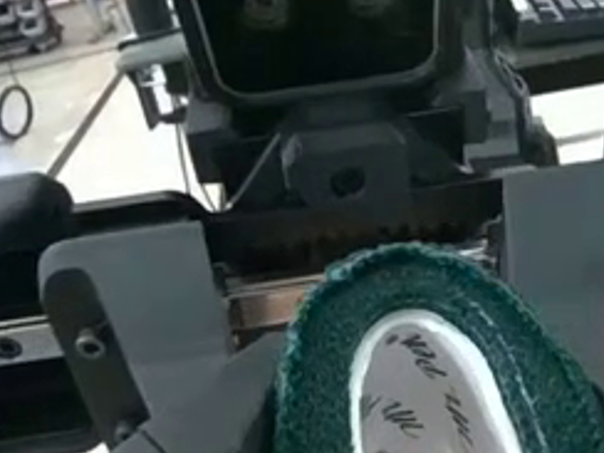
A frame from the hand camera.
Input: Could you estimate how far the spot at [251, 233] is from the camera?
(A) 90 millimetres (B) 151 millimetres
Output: (B) 151 millimetres
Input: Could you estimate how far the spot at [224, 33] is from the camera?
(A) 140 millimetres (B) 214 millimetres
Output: (A) 140 millimetres
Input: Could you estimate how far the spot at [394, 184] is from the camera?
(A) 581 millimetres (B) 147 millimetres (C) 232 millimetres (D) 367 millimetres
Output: (B) 147 millimetres
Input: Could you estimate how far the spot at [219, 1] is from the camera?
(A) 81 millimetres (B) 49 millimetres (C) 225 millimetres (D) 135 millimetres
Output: (D) 135 millimetres
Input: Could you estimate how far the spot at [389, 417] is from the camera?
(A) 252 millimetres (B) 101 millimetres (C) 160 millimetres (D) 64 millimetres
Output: (B) 101 millimetres
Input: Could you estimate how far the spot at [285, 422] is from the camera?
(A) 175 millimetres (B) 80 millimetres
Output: (B) 80 millimetres
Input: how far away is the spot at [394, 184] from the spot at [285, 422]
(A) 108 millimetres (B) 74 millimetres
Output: (B) 74 millimetres
